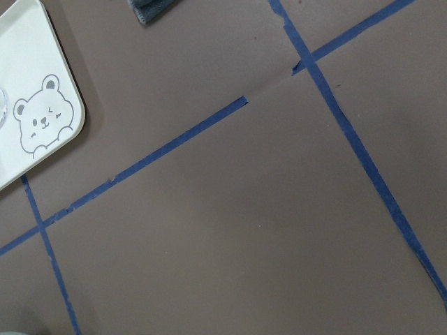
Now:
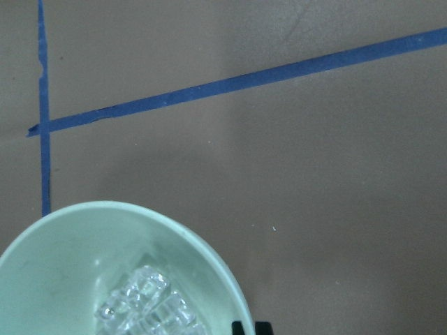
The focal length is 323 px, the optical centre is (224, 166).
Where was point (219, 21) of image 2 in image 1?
out of view
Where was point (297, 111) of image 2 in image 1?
out of view
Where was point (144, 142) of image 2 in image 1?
[418, 27]
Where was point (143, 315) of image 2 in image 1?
out of view
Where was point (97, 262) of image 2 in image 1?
out of view
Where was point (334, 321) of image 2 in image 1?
out of view
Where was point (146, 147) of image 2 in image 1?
[421, 31]
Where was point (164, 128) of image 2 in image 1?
[432, 9]
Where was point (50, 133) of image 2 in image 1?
[316, 62]
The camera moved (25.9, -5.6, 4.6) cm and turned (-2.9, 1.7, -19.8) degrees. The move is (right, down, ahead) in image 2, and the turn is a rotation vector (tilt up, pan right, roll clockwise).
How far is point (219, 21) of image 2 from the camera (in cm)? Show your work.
Match in image 1: out of view, so can't triangulate
Depth by eye ~ 23.3 cm
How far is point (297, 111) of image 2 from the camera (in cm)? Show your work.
Match in image 1: out of view, so can't triangulate
Depth by eye ~ 21.0 cm
